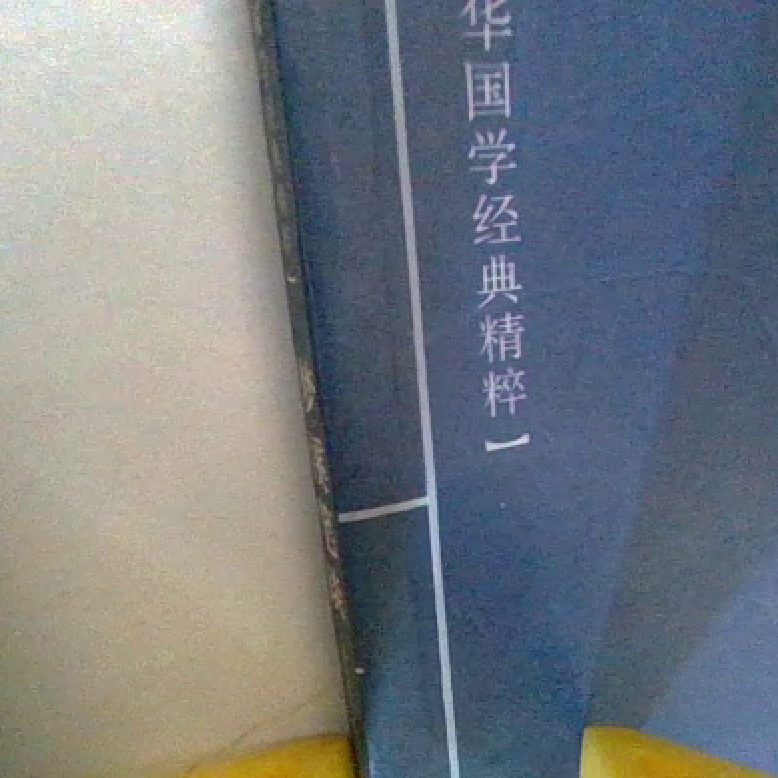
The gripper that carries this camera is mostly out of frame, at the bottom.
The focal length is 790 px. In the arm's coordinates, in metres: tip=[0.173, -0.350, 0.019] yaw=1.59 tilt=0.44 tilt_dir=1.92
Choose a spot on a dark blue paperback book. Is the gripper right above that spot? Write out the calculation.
Dark blue paperback book: pixel (765, 499)
Where the gripper would land: (459, 769)
Gap right in the image ≈ 0.034 m
Gap up in the image ≈ 0.031 m
Image right, in the arm's axes = (cos(yaw), sin(yaw)) = (cos(1.59), sin(1.59)) = (-0.019, 1.000)
Image up, in the arm's axes = (-sin(yaw), cos(yaw)) = (-1.000, -0.019)
Move = gap right * image right + gap up * image up = 0.034 * (-0.019, 1.000) + 0.031 * (-1.000, -0.019) = (-0.032, 0.033) m
Goal = tip + move = (0.173, -0.350) + (-0.032, 0.033) = (0.141, -0.317) m
Length of the move = sqrt((-0.032)^2 + 0.033^2) = 0.046 m
Lined up (within 0.02 m)? 0.046 >= 0.02, so no
